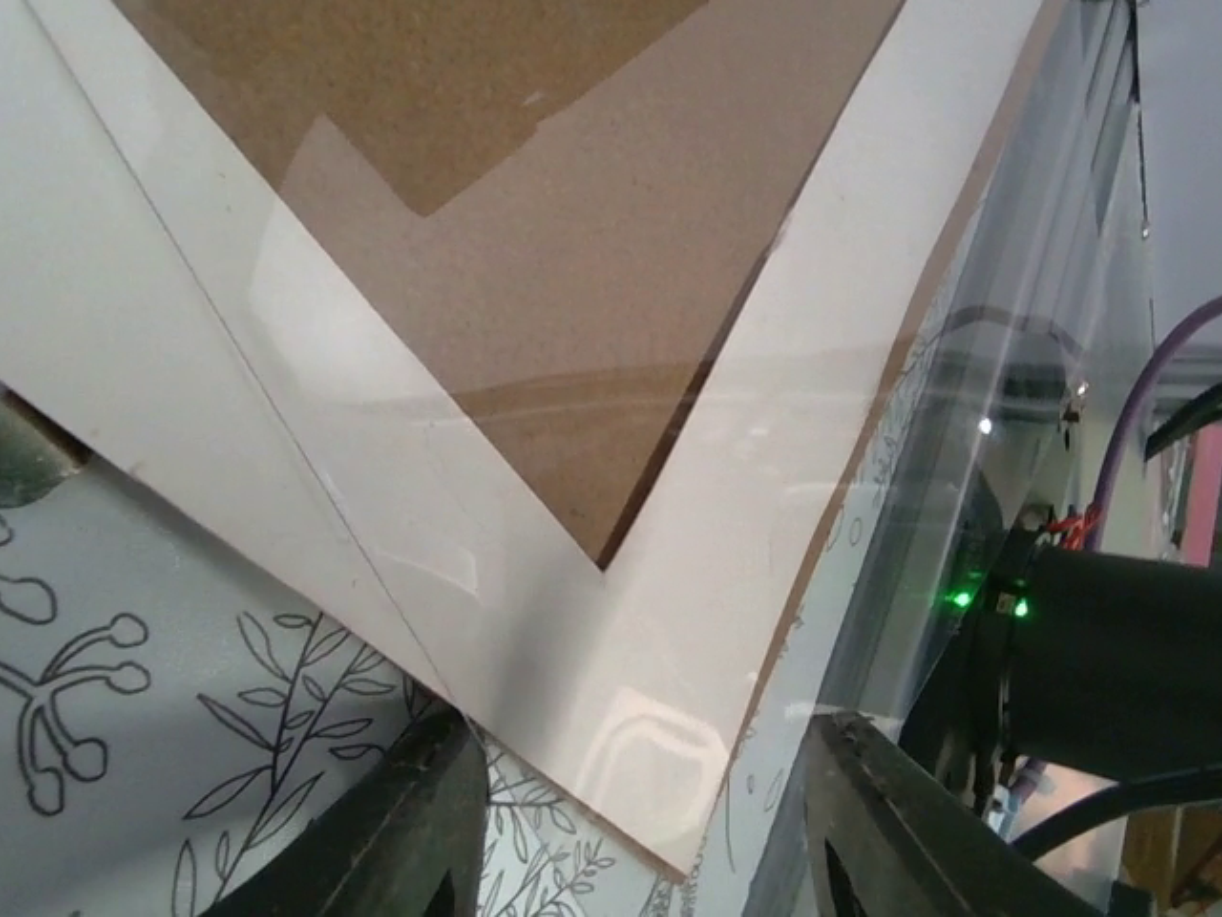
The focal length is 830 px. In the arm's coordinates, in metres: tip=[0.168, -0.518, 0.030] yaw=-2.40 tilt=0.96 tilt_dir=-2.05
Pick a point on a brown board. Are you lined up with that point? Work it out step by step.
Brown board: at (535, 157)
Where the gripper would land if lowered straight down: (563, 726)
Gap right in the picture ≈ -0.001 m
Gap up in the picture ≈ 0.067 m
Picture right, in the arm's axes = (cos(yaw), sin(yaw)) = (cos(-2.40), sin(-2.40)) = (-0.737, -0.675)
Picture up, in the arm's axes = (-sin(yaw), cos(yaw)) = (0.675, -0.737)
Move = gap right × picture right + gap up × picture up = -0.001 × (-0.737, -0.675) + 0.067 × (0.675, -0.737) = (0.046, -0.049) m
New position = tip + move = (0.168, -0.518) + (0.046, -0.049) = (0.214, -0.567) m
Length of the move = √(0.046² + (-0.049)²) = 0.067 m
Lined up (within 0.02 m)? 0.067 ≥ 0.02, so no
